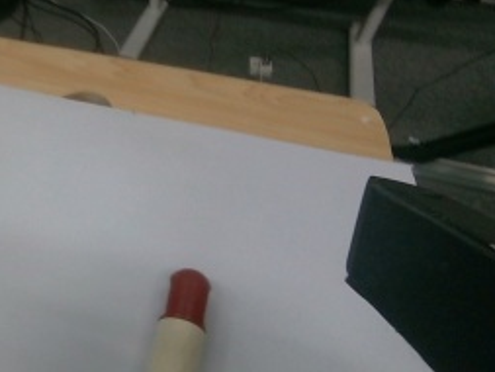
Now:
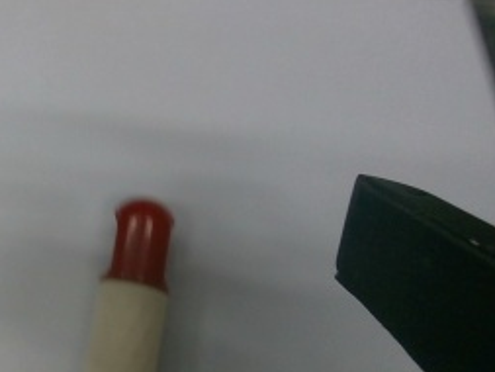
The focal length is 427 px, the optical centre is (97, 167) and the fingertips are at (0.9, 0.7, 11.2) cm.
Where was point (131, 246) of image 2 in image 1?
[181, 296]
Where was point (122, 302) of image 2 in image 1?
[175, 330]
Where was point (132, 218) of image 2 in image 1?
[183, 278]
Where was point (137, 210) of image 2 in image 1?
[187, 273]
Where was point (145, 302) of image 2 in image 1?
[191, 333]
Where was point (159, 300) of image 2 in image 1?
[200, 334]
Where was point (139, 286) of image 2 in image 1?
[187, 322]
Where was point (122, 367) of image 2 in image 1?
out of view
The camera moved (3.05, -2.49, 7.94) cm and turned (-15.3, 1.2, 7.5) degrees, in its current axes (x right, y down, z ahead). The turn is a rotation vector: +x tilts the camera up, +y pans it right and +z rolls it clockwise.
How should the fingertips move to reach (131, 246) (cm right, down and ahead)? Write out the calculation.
In image 1: (181, 296)
Lens distortion: small
With the camera's turn undone = (181, 296) rotated by (15.3, -1.2, -7.5) degrees = (177, 167)
Shift in y = 167 - 246 = -79 px
Pixels from centre = 167 - 167 = 0 px
Depth = (focal length * move down - pixels from centre * move ahead) / shift = (427 * (-2.49) - 0 * 7.94) / (-79) = (-1063.23 - 0) / (-79) = -1063.23 / (-79) = 13.5 cm
Right of the camera = (x - centre x) * depth / focal length = (131 - 97) * 13.5 / 427 = 1.1 cm
Down from the camera = (y - centre y) * depth / focal length = (246 - 167) * 13.5 / 427 = 2.5 cm
Offset = (right, down, depth) - fingertips = (1.1, 2.5, 13.5) - (0.9, 0.7, 11.2) = (0.2, 1.8, 2.3) cm
Between the fingers? no
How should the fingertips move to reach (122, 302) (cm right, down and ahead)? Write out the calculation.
In image 1: (175, 330)
Lens distortion: small
With the camera's turn undone = (175, 330) rotated by (15.3, -1.2, -7.5) degrees = (174, 199)
Shift in y = 199 - 302 = -103 px
Pixels from centre = 199 - 167 = 32 px
Depth = (focal length * move down - pixels from centre * move ahead) / shift = (427 * (-2.49) - 32 * 7.94) / (-103) = (-1063.23 - 254.08) / (-103) = -1317.31 / (-103) = 12.8 cm
Right of the camera = (x - centre x) * depth / focal length = (122 - 97) * 12.8 / 427 = 0.7 cm
Down from the camera = (y - centre y) * depth / focal length = (302 - 167) * 12.8 / 427 = 4.0 cm
Offset = (right, down, depth) - fingertips = (0.7, 4.0, 12.8) - (0.9, 0.7, 11.2) = (-0.2, 3.3, 1.6) cm
Between the fingers? no
